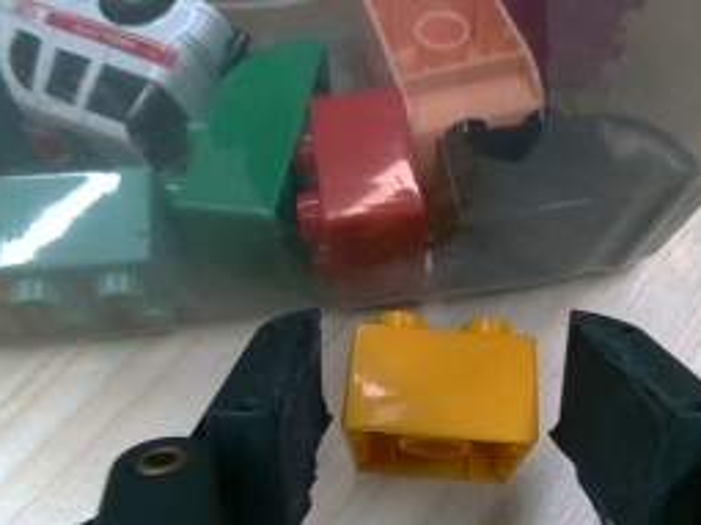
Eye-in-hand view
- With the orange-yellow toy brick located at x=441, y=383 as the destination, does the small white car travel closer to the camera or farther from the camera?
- farther
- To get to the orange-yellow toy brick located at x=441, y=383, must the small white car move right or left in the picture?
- right
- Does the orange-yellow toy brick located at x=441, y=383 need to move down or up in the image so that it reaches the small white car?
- up
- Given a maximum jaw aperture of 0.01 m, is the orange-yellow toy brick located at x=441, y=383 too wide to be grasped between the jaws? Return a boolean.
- true
